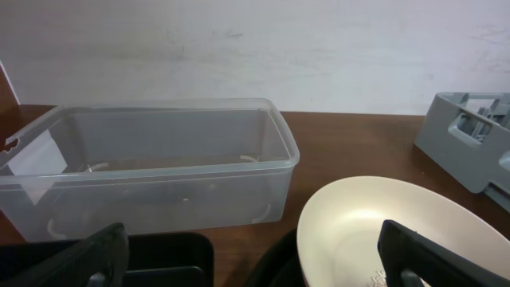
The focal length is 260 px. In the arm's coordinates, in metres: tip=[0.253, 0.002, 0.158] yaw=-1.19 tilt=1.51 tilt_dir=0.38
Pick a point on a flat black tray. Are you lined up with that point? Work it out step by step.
Flat black tray: pixel (166, 259)
Going straight down, the gripper lands: below the image
Error right in the image ~ -0.085 m
Error up in the image ~ 0.101 m
Image right, in the arm's axes = (cos(yaw), sin(yaw)) = (cos(-1.19), sin(-1.19)) = (0.372, -0.928)
Image up, in the arm's axes = (-sin(yaw), cos(yaw)) = (0.928, 0.372)
Move = error right * image right + error up * image up = -0.085 * (0.372, -0.928) + 0.101 * (0.928, 0.372) = (0.062, 0.116) m
Target = tip + move = (0.253, 0.002) + (0.062, 0.116) = (0.315, 0.118) m
Distance to move = sqrt(0.062**2 + 0.116**2) = 0.132 m
Lined up (within 0.02 m)? 0.132 >= 0.02, so no
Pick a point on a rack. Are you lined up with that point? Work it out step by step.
Rack: pixel (478, 143)
Going straight down, the gripper lands: below the image
Error right in the image ~ 0.331 m
Error up in the image ~ 0.264 m
Image right, in the arm's axes = (cos(yaw), sin(yaw)) = (cos(-1.19), sin(-1.19)) = (0.372, -0.928)
Image up, in the arm's axes = (-sin(yaw), cos(yaw)) = (0.928, 0.372)
Move = error right * image right + error up * image up = 0.331 * (0.372, -0.928) + 0.264 * (0.928, 0.372) = (0.368, -0.209) m
Target = tip + move = (0.253, 0.002) + (0.368, -0.209) = (0.621, -0.207) m
Distance to move = sqrt(0.368**2 + (-0.209)**2) = 0.423 m
Lined up (within 0.02 m)? 0.423 >= 0.02, so no
